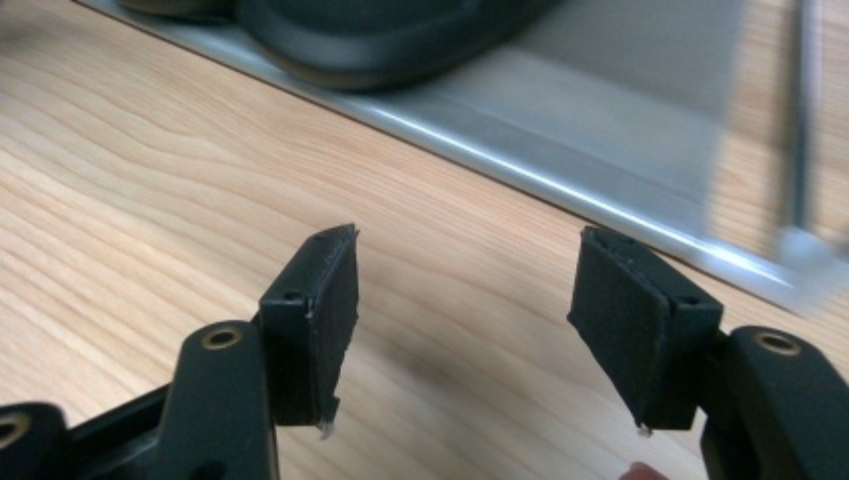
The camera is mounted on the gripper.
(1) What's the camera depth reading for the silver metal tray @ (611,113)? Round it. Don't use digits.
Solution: Seven inches
